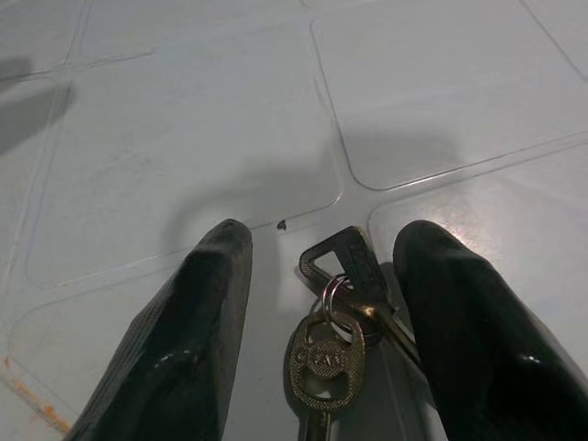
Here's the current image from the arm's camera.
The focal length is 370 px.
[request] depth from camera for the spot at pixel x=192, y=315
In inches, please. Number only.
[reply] 2.5
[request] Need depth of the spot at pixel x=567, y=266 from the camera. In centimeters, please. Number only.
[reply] 10.9
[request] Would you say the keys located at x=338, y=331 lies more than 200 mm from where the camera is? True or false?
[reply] False.
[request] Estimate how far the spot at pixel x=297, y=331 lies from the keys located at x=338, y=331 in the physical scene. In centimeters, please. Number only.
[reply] 1.1
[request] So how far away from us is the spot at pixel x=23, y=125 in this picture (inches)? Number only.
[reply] 6.1
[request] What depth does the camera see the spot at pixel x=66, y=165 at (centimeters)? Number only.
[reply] 14.3
